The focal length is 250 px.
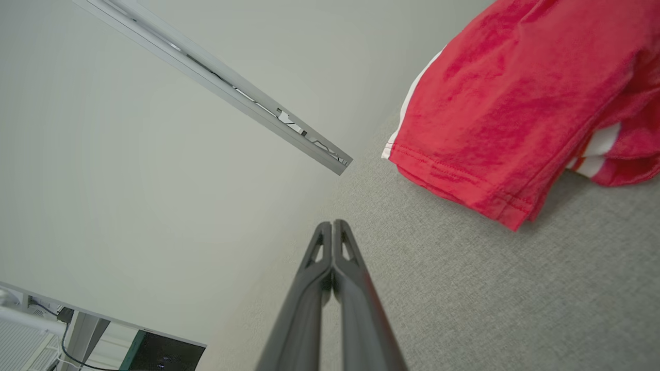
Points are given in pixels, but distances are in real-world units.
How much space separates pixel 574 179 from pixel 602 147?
2.3 cm

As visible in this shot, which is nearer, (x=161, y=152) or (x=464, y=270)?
(x=464, y=270)

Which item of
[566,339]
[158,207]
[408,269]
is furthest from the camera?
[158,207]

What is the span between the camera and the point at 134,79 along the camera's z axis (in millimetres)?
631

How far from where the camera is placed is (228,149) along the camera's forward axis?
28.78 inches

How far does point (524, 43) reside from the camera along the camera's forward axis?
0.522ft

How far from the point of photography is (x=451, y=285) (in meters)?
0.176

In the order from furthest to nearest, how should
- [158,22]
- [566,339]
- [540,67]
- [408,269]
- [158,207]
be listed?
[158,207]
[158,22]
[408,269]
[540,67]
[566,339]

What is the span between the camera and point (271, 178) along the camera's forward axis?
0.774 metres

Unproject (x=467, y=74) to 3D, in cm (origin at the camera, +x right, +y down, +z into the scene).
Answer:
(10.8, -10.3, 19.6)

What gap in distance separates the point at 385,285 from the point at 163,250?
2.896 feet

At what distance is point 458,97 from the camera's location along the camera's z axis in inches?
7.80

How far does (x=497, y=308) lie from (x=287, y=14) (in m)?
0.722

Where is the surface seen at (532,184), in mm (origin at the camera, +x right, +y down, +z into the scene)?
(116, -12, 143)

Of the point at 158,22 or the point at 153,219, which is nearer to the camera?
the point at 158,22

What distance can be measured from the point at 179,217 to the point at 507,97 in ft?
2.916

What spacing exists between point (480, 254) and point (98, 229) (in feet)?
3.479

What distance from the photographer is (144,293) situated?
36.54 inches

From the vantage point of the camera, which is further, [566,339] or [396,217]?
[396,217]

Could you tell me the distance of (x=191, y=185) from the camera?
30.26 inches

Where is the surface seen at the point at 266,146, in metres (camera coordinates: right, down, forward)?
(-0.182, -0.172, 0.734)

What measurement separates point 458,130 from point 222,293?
992 millimetres

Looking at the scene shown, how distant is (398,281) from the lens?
21.8 cm
